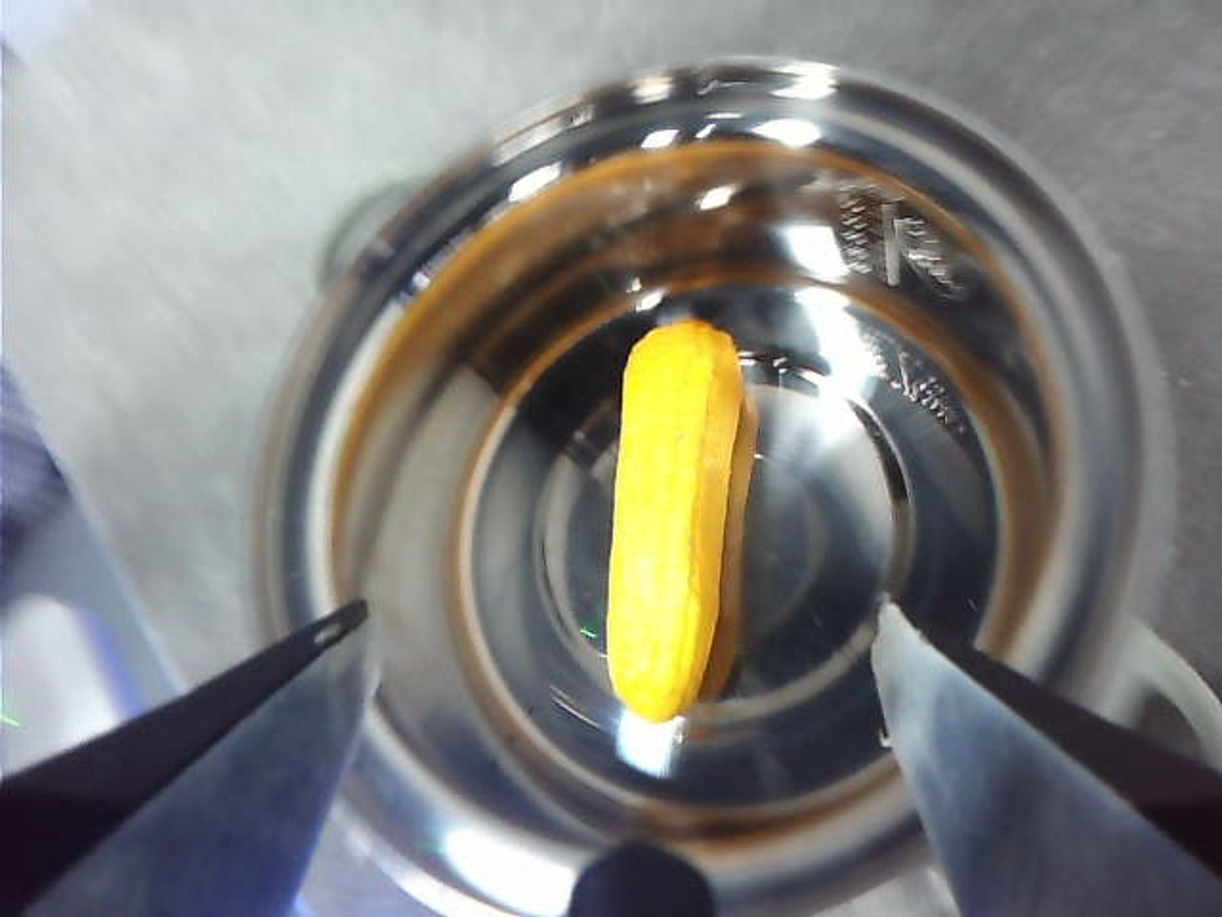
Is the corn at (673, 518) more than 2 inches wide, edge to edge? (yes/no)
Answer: No
